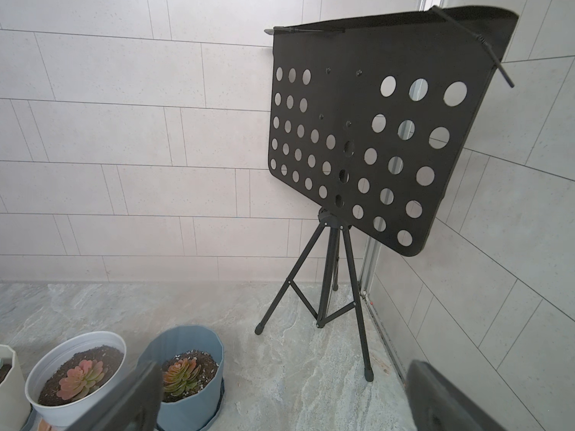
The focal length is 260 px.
Relative to the gripper's fingertips, the blue pot at (184,415) is positioned 0.153 m left, 0.332 m down and 0.169 m forward.
Relative to the jaws and in their own frame, the black music stand at (381,82) is 0.131 m right, 0.095 m up and 0.334 m forward.
